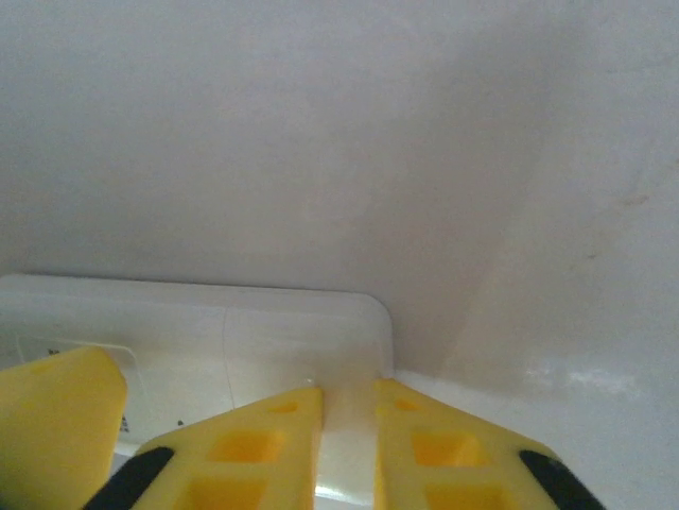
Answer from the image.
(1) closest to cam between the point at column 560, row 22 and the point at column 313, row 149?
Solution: the point at column 560, row 22
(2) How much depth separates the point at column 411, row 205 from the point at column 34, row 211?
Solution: approximately 3.7 cm
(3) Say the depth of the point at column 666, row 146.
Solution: approximately 6.8 cm
